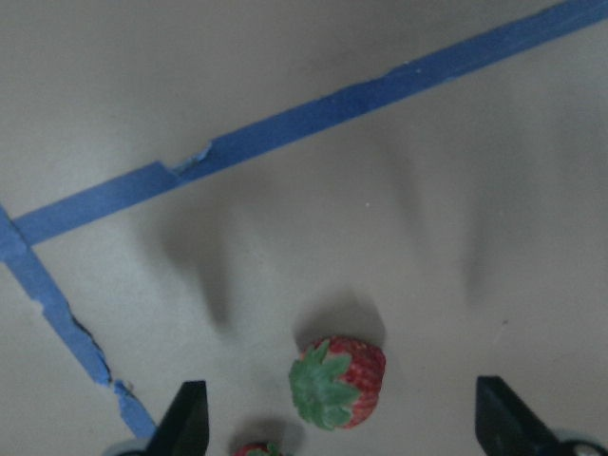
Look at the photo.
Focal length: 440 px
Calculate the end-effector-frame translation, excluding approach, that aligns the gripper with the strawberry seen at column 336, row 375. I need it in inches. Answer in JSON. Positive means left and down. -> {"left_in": 0.1, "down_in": -0.4}
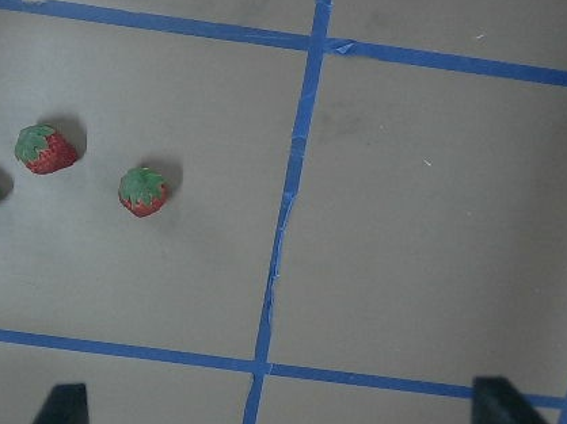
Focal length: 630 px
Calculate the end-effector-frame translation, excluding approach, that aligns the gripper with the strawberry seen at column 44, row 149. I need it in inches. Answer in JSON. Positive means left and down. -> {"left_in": 5.1, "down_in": -1.8}
